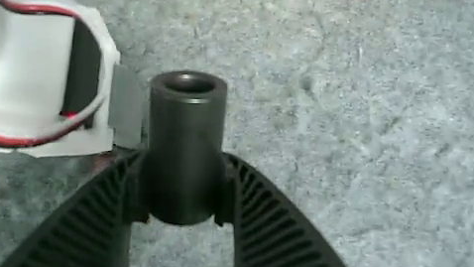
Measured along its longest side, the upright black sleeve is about 36 millimetres.
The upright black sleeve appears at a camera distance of 96 millimetres.
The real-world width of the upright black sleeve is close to 17 millimetres.
